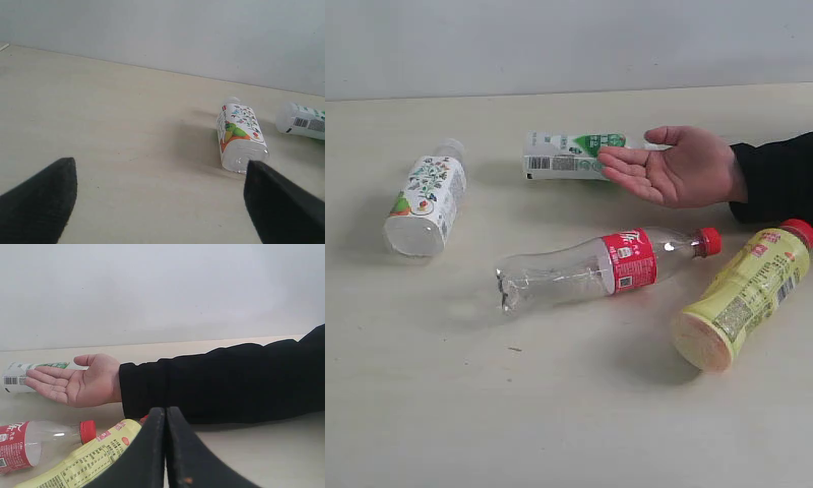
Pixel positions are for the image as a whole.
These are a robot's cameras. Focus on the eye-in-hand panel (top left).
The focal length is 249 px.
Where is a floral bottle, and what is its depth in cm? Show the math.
Location: (239, 138)
Edges: (219, 144), (259, 128)
Size in pixels = sqrt((259 - 219)**2 + (144 - 128)**2) = 43 px
True size ~ 6.6 cm
Depth = focal length * true size / size in pixels = 249 * 6.6 / 43 = 38.2 cm
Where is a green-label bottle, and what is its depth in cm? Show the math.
Location: (304, 121)
Edges: (298, 134), (304, 106)
Size in pixels = sqrt((304 - 298)**2 + (134 - 106)**2) = 29 px
True size ~ 5.7 cm
Depth = focal length * true size / size in pixels = 249 * 5.7 / 29 = 48.9 cm
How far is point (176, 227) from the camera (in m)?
0.299
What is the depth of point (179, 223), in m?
0.303
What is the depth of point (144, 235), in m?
0.284
